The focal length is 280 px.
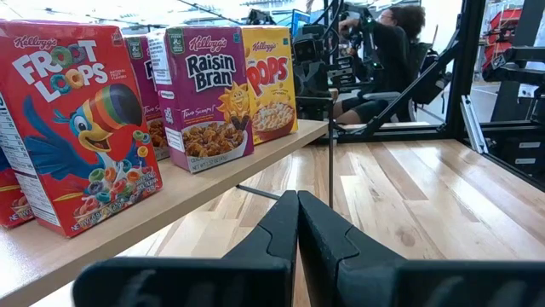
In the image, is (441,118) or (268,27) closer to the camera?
(268,27)

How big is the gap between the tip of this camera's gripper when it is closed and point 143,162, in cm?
14.4

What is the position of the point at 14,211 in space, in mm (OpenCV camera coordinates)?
(-175, 38, 184)

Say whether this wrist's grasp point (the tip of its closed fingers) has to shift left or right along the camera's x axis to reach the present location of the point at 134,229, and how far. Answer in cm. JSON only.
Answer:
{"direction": "left", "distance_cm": 10.1}

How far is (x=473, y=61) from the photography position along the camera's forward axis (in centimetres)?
65.4

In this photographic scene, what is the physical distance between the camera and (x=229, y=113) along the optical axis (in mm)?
258

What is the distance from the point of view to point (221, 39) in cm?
23.7

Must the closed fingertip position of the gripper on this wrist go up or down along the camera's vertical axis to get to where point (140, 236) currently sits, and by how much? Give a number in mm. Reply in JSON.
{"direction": "down", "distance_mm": 35}

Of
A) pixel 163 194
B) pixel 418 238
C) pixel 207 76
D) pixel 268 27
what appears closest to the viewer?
pixel 163 194

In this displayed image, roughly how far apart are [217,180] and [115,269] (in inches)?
8.01

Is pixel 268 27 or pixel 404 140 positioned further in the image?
pixel 404 140

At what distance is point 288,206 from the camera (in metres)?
0.088

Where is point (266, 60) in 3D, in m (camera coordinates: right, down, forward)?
(-0.009, -0.104, 0.301)

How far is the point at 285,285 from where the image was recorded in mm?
37

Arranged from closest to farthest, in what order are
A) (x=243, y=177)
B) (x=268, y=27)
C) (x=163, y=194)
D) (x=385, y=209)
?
(x=163, y=194) → (x=243, y=177) → (x=268, y=27) → (x=385, y=209)

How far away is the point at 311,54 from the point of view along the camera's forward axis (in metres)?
0.569

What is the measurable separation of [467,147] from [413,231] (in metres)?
0.404

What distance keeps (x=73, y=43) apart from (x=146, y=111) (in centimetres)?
11.3

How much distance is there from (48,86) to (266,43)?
0.205 metres

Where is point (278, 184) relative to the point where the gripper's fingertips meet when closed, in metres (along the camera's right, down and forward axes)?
(-0.001, 0.038, 0.440)

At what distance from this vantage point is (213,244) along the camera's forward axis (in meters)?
0.387

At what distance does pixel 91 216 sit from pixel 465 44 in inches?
31.28

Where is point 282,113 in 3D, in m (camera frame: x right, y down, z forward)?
(0.010, -0.050, 0.329)

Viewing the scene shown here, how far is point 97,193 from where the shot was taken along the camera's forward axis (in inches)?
7.09

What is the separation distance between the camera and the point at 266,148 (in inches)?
11.89

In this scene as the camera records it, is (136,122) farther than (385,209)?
No

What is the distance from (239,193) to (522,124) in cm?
75.3
